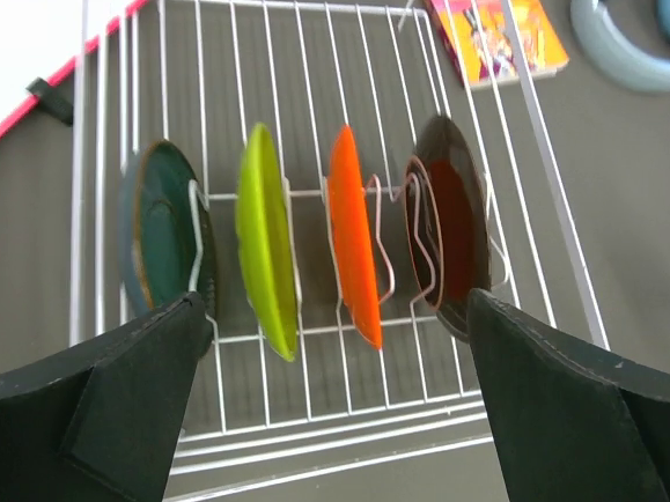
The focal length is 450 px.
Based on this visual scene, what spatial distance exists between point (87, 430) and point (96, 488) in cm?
1.3

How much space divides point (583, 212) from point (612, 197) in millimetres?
45

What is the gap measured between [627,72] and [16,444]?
625 mm

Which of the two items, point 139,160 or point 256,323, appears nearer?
point 139,160

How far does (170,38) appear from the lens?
15.41 inches

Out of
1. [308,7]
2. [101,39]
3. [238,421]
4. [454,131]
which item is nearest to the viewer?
[454,131]

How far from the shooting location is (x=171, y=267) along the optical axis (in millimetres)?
267

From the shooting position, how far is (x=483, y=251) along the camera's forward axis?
0.26 meters

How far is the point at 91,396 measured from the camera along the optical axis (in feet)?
0.27

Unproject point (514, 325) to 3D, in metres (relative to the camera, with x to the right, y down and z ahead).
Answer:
(0.044, 0.018, 0.110)

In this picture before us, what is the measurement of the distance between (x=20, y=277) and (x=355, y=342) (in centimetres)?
25.1

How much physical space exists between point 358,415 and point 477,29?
15.92 inches

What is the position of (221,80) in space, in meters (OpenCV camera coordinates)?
(-0.100, -0.151, 0.394)

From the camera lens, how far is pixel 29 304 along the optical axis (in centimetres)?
31.3

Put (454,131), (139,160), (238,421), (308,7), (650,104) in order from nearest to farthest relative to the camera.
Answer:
1. (139,160)
2. (454,131)
3. (238,421)
4. (308,7)
5. (650,104)

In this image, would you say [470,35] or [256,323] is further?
[470,35]

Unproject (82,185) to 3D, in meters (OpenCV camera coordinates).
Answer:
(-0.193, -0.050, 0.341)

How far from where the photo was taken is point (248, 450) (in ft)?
1.06

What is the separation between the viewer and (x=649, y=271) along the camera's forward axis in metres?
0.46

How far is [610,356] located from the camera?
3.57 inches

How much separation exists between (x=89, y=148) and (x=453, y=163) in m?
0.28

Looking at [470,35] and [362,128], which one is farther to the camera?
[470,35]

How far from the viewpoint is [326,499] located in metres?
0.33
